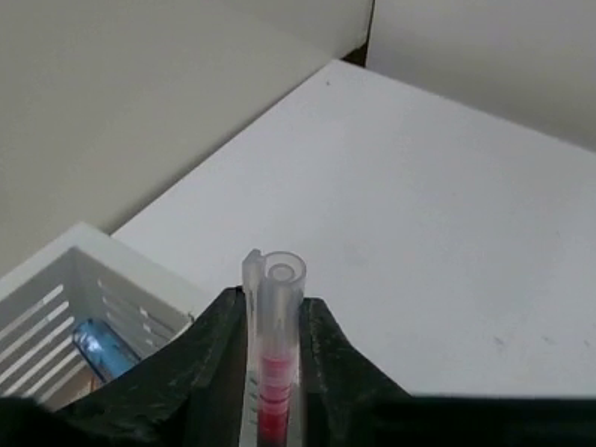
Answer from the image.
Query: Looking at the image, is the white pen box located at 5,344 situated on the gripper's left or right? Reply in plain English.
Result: Should be left.
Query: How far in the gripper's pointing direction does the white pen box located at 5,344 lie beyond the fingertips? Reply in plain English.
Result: 5 cm forward.
